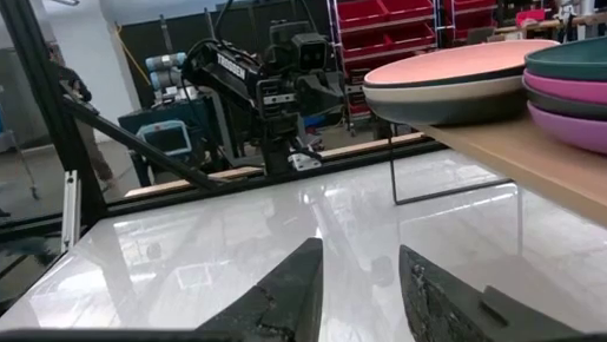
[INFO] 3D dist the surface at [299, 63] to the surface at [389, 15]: 3.443 m
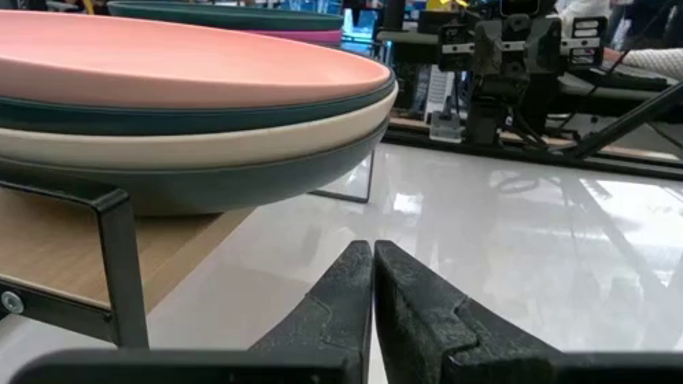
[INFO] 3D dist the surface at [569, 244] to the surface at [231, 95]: 0.456 m
